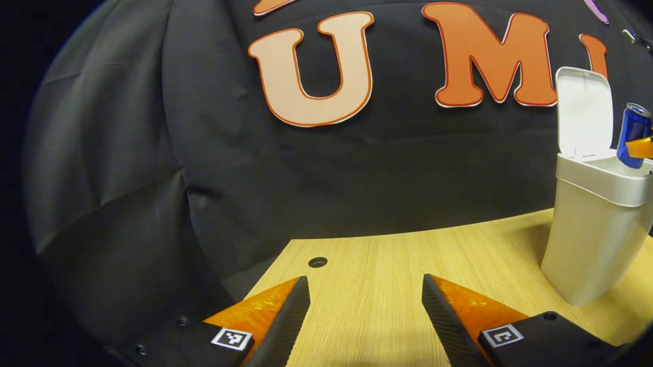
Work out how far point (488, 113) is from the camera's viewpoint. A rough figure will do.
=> around 43 cm
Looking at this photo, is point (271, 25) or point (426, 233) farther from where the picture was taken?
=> point (426, 233)
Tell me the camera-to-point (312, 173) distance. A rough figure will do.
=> around 61 cm
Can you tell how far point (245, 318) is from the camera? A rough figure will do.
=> around 9 cm
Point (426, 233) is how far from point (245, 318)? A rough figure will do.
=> around 63 cm
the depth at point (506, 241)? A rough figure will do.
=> around 45 cm
